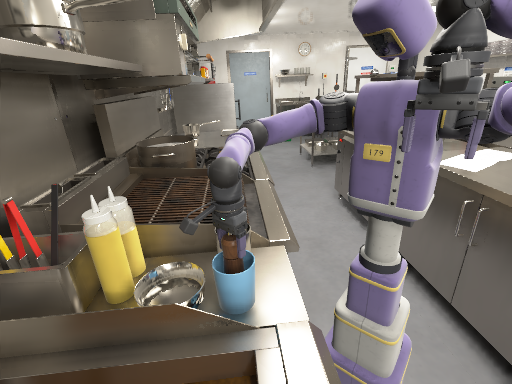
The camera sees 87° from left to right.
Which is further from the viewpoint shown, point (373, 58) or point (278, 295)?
point (373, 58)

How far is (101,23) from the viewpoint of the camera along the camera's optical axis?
1.157m

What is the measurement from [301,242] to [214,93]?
6.007 feet

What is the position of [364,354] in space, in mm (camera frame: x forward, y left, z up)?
(863, -349, -523)

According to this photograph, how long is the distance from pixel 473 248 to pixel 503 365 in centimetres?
61.4

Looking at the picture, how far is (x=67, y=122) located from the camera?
113.3cm

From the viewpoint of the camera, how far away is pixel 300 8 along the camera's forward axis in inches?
158.40

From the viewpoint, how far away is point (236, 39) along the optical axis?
613.3 cm

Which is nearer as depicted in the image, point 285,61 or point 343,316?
point 343,316

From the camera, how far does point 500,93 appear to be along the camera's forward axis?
1.585 ft

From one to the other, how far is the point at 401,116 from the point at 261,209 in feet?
2.092

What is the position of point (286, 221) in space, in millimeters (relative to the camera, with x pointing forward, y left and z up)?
(1031, -117, -113)

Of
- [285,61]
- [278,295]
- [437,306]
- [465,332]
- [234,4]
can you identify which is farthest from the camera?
[285,61]

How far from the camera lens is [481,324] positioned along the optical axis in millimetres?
1368

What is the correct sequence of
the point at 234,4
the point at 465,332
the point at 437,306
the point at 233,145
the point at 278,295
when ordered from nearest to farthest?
1. the point at 233,145
2. the point at 278,295
3. the point at 465,332
4. the point at 437,306
5. the point at 234,4

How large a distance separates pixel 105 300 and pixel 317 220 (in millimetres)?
2412

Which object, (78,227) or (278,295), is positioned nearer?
(278,295)

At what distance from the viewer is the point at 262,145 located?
708 mm

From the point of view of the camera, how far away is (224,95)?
295.0 centimetres

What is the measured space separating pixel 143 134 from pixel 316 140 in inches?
151.57

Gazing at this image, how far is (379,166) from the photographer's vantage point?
66.4 centimetres

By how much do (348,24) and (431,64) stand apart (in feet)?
20.503

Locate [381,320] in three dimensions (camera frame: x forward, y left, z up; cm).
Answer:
(81.6, -38.2, -39.1)
